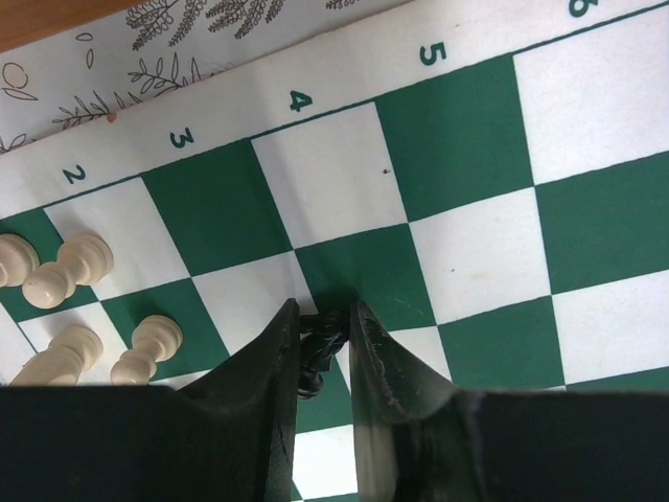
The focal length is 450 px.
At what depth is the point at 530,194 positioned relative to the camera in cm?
13.0

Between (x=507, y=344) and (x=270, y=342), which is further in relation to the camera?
(x=507, y=344)

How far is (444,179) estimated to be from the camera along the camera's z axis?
12.9 cm

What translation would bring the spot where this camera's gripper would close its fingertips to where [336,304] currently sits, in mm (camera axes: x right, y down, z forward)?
(3, -2, 1)

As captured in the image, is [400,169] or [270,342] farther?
[400,169]

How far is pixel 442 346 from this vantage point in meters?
0.15

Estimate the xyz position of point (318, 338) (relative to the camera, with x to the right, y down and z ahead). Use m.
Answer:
(-0.005, 0.029, 0.148)

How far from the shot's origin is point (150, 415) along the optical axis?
0.03 metres

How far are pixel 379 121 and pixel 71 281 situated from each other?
102mm

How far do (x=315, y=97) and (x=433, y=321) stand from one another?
0.08 meters

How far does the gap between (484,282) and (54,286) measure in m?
0.13

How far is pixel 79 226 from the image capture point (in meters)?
0.15

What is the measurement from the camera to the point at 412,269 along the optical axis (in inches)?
5.58

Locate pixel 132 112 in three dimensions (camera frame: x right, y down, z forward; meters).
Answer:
(-0.058, -0.040, 0.130)

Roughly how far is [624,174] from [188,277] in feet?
0.44

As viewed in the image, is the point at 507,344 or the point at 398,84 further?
the point at 507,344

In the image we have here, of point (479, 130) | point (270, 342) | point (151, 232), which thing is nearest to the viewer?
point (270, 342)

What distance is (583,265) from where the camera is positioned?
0.14 m

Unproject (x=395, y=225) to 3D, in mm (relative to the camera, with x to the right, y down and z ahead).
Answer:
(18, -8, 136)

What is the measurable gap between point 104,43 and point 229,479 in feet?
0.40

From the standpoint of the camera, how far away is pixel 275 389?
77 mm

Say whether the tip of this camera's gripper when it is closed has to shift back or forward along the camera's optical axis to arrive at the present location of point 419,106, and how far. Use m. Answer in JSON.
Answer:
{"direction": "back", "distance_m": 0.027}

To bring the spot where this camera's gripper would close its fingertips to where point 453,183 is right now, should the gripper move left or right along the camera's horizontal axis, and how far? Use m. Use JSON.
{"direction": "right", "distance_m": 0.036}

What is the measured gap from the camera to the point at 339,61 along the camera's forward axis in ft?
0.39

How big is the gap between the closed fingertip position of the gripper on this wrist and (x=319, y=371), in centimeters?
2.2

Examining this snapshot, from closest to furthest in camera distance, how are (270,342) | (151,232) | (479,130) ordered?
(270,342), (479,130), (151,232)

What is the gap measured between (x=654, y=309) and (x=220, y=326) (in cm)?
14.2
